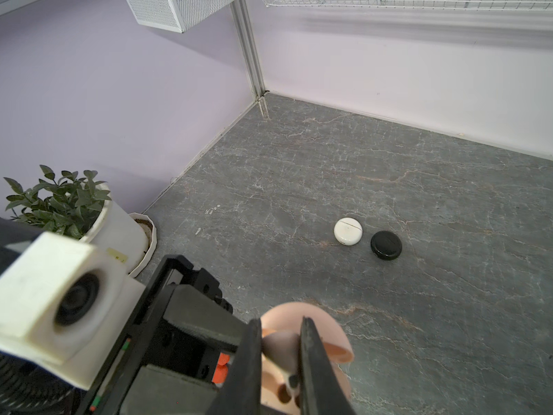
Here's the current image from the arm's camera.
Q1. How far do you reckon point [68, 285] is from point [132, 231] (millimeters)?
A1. 452 mm

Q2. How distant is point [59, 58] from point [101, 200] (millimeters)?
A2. 247 mm

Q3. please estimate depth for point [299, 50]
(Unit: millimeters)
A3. 630 mm

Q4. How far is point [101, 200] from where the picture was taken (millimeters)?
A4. 403 mm

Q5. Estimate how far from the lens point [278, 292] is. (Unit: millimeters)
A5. 408 mm

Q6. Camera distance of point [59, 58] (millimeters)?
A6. 404 mm

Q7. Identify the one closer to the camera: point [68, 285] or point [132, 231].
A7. Point [68, 285]

